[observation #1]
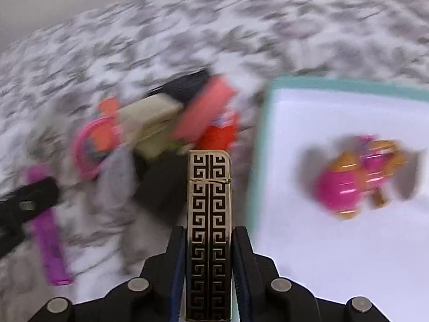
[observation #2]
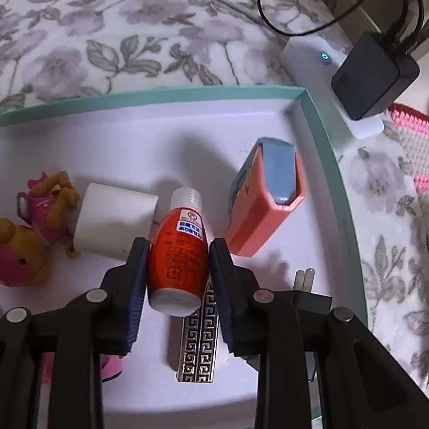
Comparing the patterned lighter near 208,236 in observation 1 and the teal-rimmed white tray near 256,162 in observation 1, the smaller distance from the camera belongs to the patterned lighter.
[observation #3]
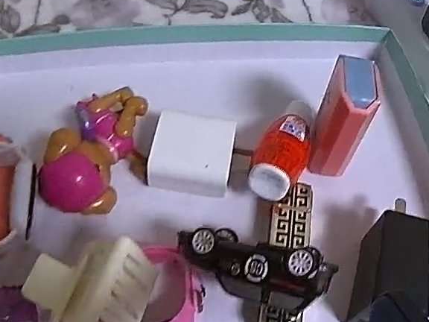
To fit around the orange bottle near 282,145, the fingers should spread 1.1 inches.
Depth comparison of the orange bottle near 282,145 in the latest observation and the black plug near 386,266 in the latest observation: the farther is the orange bottle.
